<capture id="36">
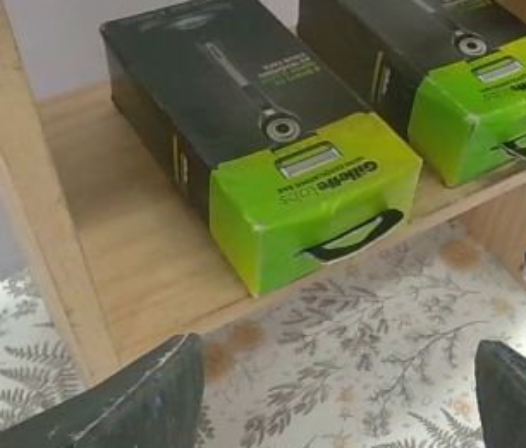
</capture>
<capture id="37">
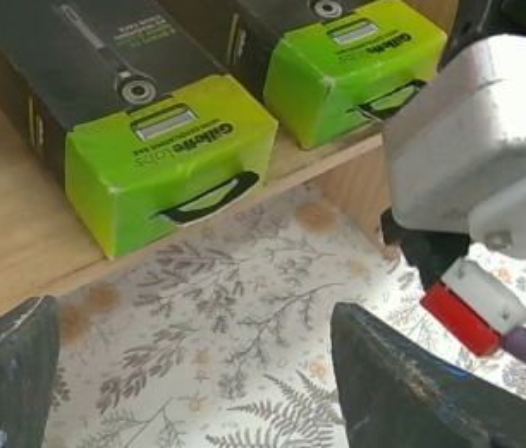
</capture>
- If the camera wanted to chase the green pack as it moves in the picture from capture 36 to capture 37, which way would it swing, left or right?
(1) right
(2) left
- (2) left
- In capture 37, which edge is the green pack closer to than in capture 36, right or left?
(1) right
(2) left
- (2) left
